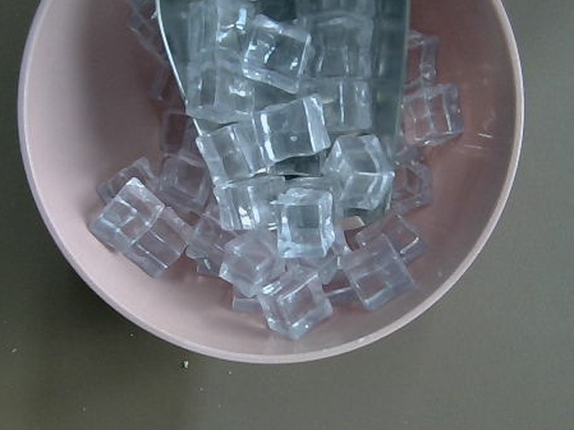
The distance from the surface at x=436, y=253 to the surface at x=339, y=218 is 0.05 metres.
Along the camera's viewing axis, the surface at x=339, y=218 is 0.26 metres out.
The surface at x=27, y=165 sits 0.24 metres from the camera.
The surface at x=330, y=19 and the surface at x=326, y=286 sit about 0.11 metres from each other.
